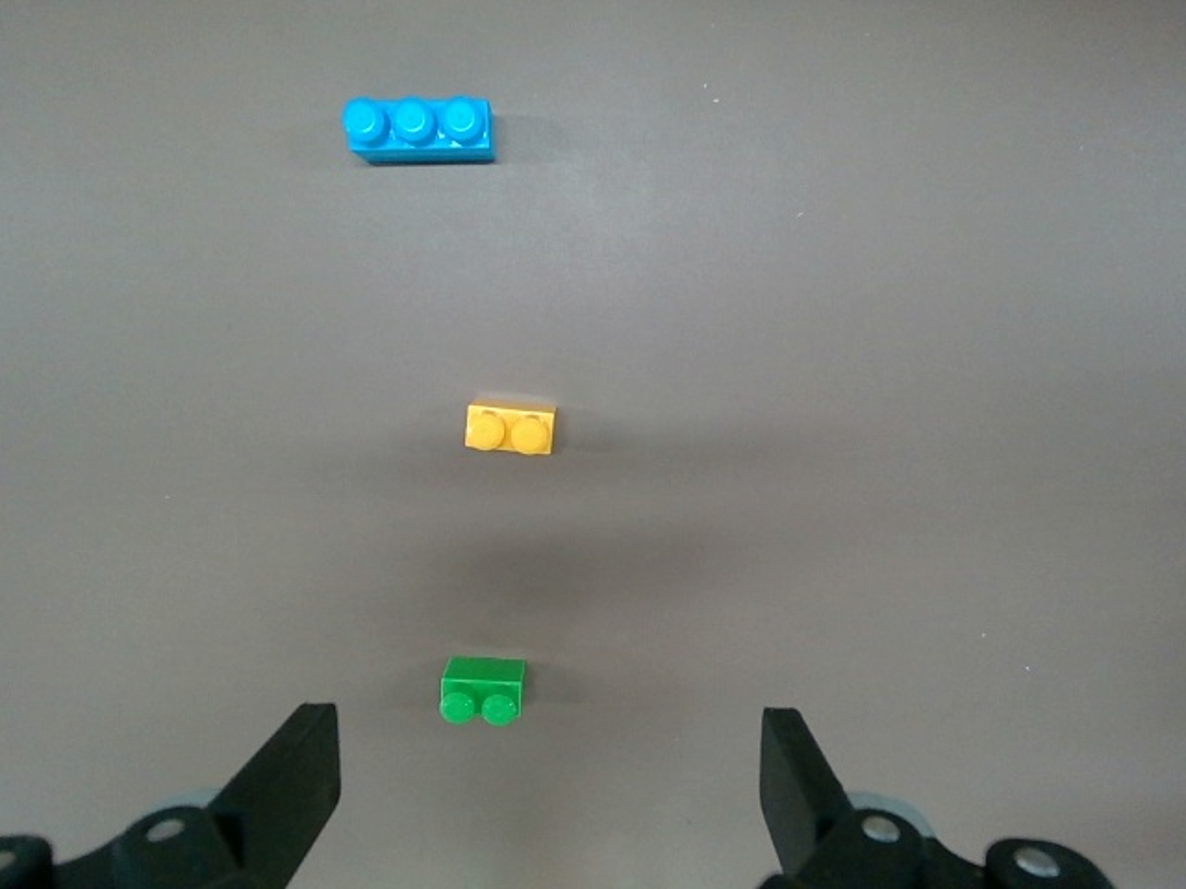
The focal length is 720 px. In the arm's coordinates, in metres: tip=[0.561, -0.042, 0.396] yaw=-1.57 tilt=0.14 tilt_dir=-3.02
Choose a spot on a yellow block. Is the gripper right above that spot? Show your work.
Yellow block: at (512, 426)
Where the gripper would land: (576, 414)
Error right in the picture ≈ -0.046 m
Error up in the picture ≈ -0.002 m
Picture right, in the arm's axes = (cos(yaw), sin(yaw)) = (cos(-1.57), sin(-1.57)) = (0.001, -1.000)
Picture up, in the arm's axes = (-sin(yaw), cos(yaw)) = (1.000, 0.001)
Move = error right × picture right + error up × picture up = -0.046 × (0.001, -1.000) + (-0.002) × (1.000, 0.001) = (-0.002, 0.046) m
Target = tip + move = (0.561, -0.042) + (-0.002, 0.046) = (0.559, 0.004) m
Distance to move = √((-0.002)² + 0.046²) = 0.046 m
Lined up (within 0.02 m)? 0.046 ≥ 0.02, so no
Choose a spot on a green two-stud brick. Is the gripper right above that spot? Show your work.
Green two-stud brick: at (484, 686)
Where the gripper would land: (576, 414)
Error right in the picture ≈ -0.076 m
Error up in the picture ≈ -0.207 m
Picture right, in the arm's axes = (cos(yaw), sin(yaw)) = (cos(-1.57), sin(-1.57)) = (0.001, -1.000)
Picture up, in the arm's axes = (-sin(yaw), cos(yaw)) = (1.000, 0.001)
Move = error right × picture right + error up × picture up = -0.076 × (0.001, -1.000) + (-0.207) × (1.000, 0.001) = (-0.207, 0.076) m
Target = tip + move = (0.561, -0.042) + (-0.207, 0.076) = (0.354, 0.034) m
Distance to move = √((-0.207)² + 0.076²) = 0.221 m
Lined up (within 0.02 m)? 0.221 ≥ 0.02, so no
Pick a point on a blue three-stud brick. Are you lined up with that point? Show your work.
Blue three-stud brick: at (390, 130)
Where the gripper would land: (576, 414)
Error right in the picture ≈ -0.119 m
Error up in the picture ≈ 0.200 m
Picture right, in the arm's axes = (cos(yaw), sin(yaw)) = (cos(-1.57), sin(-1.57)) = (0.001, -1.000)
Picture up, in the arm's axes = (-sin(yaw), cos(yaw)) = (1.000, 0.001)
Move = error right × picture right + error up × picture up = -0.119 × (0.001, -1.000) + 0.200 × (1.000, 0.001) = (0.200, 0.119) m
Target = tip + move = (0.561, -0.042) + (0.200, 0.119) = (0.761, 0.077) m
Distance to move = √(0.200² + 0.119²) = 0.233 m
Lined up (within 0.02 m)? 0.233 ≥ 0.02, so no
